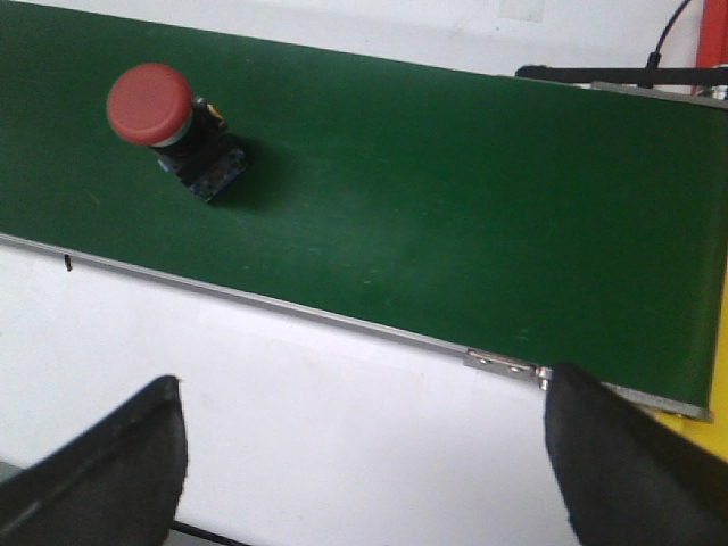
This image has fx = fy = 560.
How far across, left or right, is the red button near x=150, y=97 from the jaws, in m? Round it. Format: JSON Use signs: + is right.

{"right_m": -0.09}

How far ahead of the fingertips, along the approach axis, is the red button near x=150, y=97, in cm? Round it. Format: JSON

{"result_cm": 16}

